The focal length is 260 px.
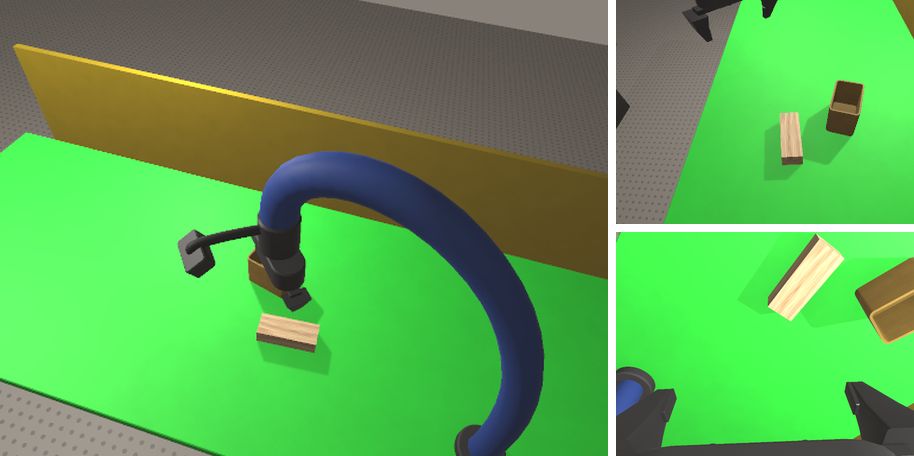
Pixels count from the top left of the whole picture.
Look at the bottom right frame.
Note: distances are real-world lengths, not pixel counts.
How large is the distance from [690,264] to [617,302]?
160 millimetres

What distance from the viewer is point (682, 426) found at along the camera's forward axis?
66.8 centimetres

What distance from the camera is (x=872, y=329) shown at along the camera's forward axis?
1.599 feet

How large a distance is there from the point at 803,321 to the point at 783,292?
94mm

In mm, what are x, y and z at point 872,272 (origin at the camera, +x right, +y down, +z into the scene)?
(178, -118, 425)

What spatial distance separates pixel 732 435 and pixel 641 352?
31.8 centimetres

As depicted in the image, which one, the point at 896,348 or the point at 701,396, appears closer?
the point at 896,348

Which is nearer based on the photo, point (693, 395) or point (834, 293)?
point (834, 293)

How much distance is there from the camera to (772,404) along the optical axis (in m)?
0.613

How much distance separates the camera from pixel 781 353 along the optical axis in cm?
52.5

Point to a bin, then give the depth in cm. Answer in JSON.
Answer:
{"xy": [891, 291], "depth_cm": 37.9}

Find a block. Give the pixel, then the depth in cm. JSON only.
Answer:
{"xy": [804, 277], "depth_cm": 39.4}

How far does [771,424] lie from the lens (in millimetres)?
656

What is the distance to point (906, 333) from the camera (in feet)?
1.292

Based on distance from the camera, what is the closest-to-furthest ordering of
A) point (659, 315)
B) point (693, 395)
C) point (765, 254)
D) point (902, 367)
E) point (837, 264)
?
point (837, 264) → point (765, 254) → point (659, 315) → point (902, 367) → point (693, 395)

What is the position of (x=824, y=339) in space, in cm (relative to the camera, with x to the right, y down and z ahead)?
(11.5, -0.9, 50.4)

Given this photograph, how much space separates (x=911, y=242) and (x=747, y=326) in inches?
11.94

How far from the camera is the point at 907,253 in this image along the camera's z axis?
15.98 inches

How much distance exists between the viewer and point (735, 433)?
68.0cm
